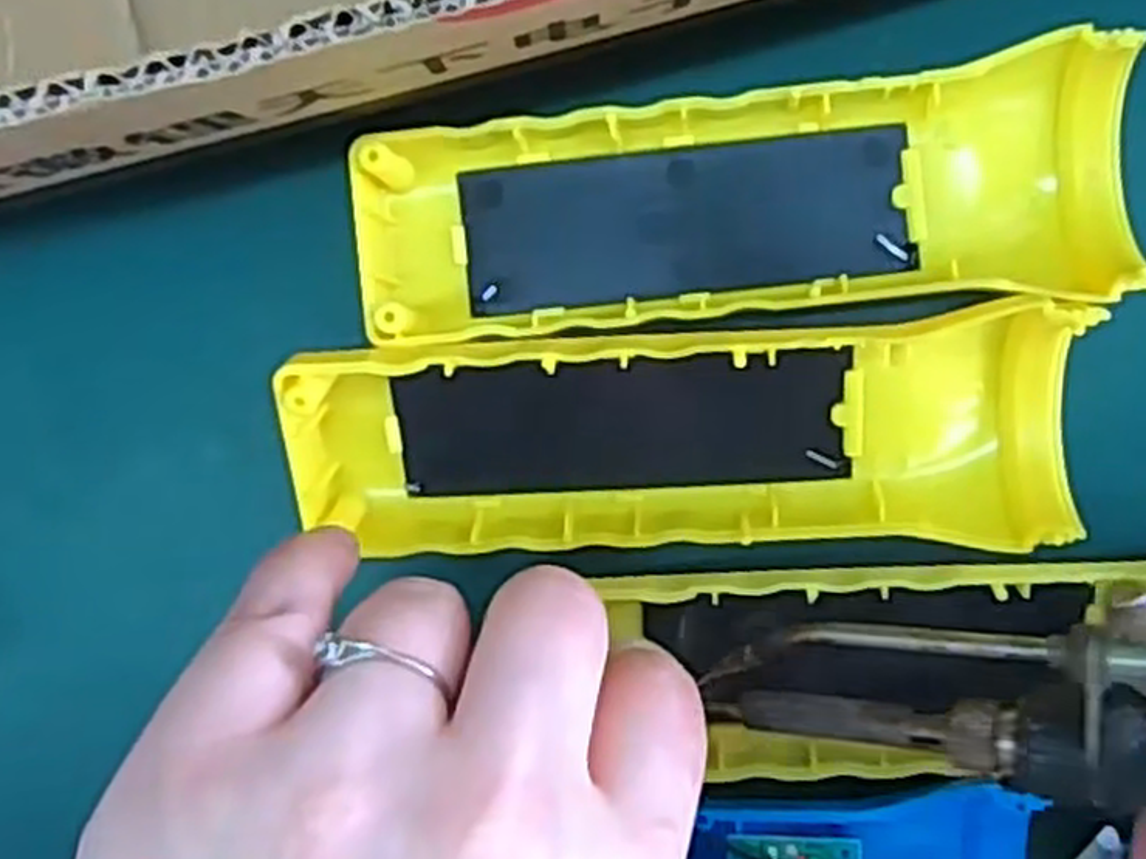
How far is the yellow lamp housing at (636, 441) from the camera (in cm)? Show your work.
Edges: (280, 425), (1065, 425)
True size: about 15.7 cm
Size in the image = 1065 - 280 = 785 px
Focal length: about 1160 px
Distance from the camera = focal length * true size / size in the image = 1160 * 15.7 / 785 = 23.2 cm
